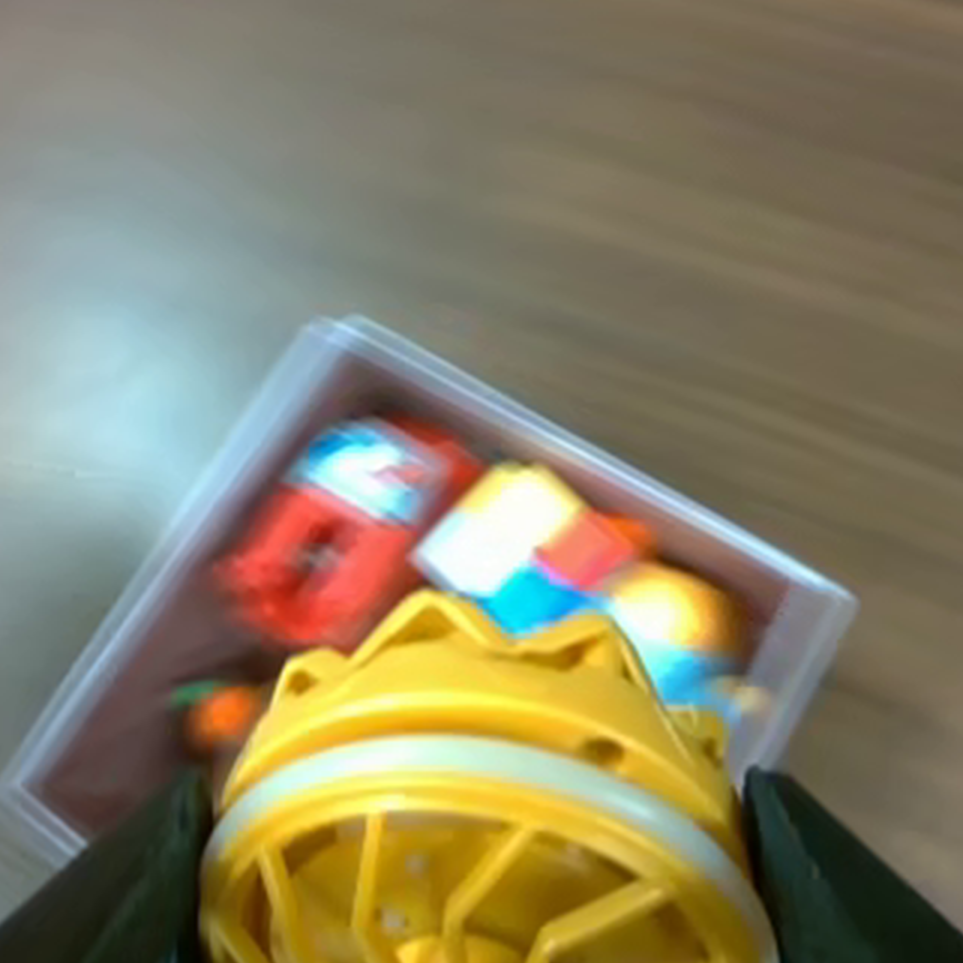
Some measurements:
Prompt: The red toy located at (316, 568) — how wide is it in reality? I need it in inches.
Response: Around 2.4 in

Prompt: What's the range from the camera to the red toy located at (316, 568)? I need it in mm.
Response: Around 360 mm

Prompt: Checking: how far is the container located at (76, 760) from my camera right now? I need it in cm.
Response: Around 36.1 cm

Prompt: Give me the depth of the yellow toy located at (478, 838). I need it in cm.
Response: Around 7.7 cm

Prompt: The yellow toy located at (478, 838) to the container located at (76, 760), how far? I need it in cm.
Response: Around 33.4 cm

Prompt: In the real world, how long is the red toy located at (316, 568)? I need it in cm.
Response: Around 9.8 cm

